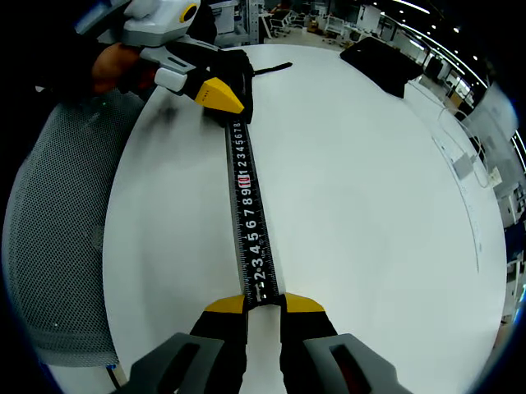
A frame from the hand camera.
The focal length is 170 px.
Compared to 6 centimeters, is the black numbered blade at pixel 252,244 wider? nope
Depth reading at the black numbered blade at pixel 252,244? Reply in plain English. Looks like 11.7 centimeters.
